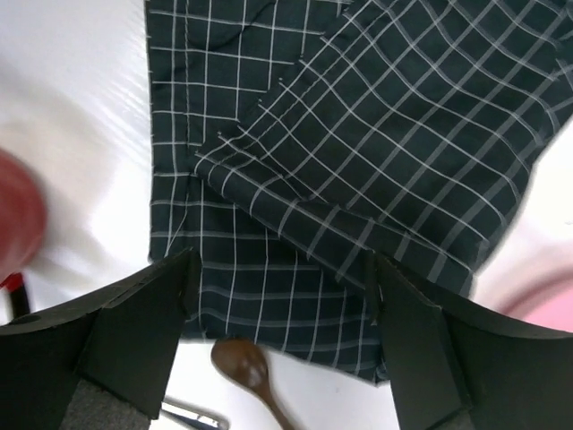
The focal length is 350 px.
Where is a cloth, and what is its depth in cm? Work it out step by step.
Position in the image: (340, 134)
Endpoints: (152, 191), (524, 191)
Size in the image = 524 - 152 = 372 px
True size ~ 19.2 cm
Depth = focal length * true size / size in the image = 350 * 19.2 / 372 = 18.1 cm
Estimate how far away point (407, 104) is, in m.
0.20
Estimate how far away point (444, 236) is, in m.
0.17
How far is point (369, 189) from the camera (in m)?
0.19
